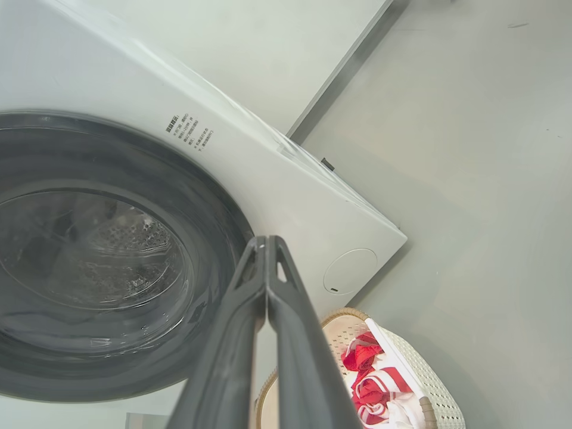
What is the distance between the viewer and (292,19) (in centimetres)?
86.6

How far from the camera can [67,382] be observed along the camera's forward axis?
1.467 feet

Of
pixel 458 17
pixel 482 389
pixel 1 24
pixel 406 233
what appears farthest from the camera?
pixel 458 17

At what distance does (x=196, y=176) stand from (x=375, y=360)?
377 mm

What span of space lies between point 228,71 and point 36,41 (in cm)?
65.7

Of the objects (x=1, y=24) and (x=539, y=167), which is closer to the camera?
(x=1, y=24)

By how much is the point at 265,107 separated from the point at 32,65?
2.394 feet

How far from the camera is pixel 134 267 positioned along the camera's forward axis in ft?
1.48

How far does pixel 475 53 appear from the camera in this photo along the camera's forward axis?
661 mm

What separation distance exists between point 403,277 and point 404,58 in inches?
25.25

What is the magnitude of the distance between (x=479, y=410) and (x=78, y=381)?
61.2 cm

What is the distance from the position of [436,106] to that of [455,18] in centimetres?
27.7

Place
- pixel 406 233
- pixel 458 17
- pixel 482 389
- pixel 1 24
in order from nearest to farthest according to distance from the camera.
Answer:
pixel 1 24 < pixel 482 389 < pixel 406 233 < pixel 458 17

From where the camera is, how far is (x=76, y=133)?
30.9cm

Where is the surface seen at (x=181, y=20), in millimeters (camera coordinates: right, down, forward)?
(-275, -507, 790)

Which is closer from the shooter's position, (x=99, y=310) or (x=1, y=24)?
(x=1, y=24)

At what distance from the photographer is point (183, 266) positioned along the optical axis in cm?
44.4

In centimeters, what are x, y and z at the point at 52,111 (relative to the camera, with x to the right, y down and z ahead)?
(-24.5, -10.8, 30.4)

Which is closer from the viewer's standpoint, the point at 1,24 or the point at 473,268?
the point at 1,24

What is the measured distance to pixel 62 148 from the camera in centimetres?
31.4

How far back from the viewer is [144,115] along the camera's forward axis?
33.3 centimetres

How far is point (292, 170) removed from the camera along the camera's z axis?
0.42 m

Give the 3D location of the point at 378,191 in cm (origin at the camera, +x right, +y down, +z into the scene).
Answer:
(21.5, -5.4, 70.3)
